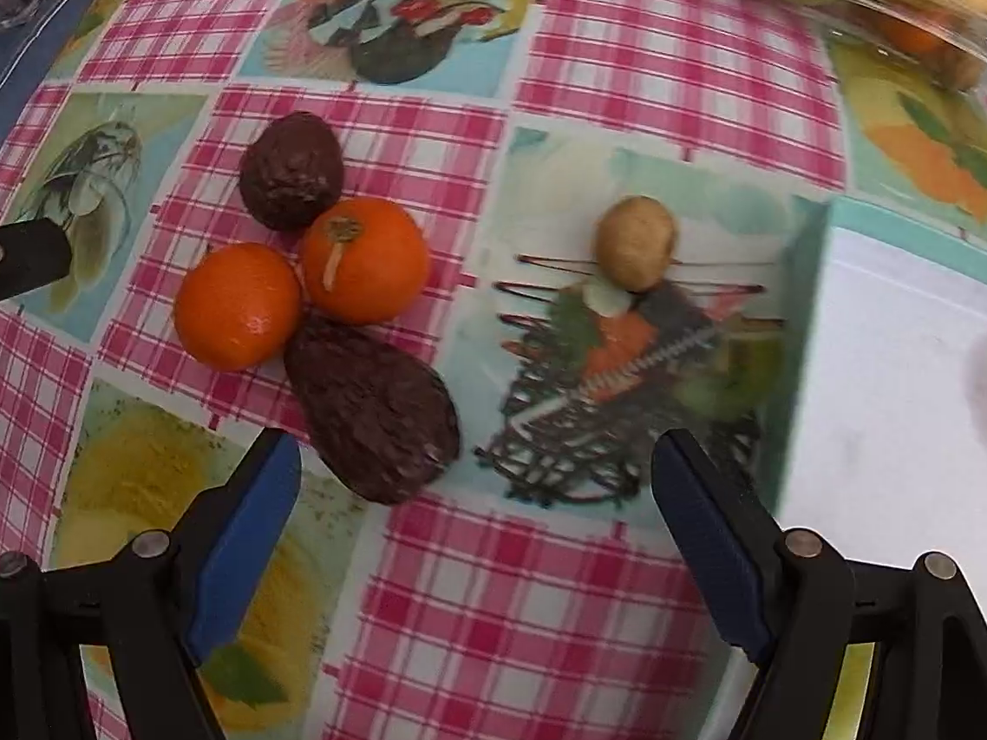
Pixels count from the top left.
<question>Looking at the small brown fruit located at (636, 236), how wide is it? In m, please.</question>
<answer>About 0.023 m, judging by the image.</answer>
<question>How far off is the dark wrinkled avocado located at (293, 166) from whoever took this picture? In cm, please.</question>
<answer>Its depth is about 14.6 cm.</answer>
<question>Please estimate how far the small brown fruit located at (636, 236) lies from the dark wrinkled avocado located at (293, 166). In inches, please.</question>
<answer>Around 3.9 in, point to point.</answer>
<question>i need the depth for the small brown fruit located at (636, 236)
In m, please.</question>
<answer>Estimated at 0.136 m.</answer>
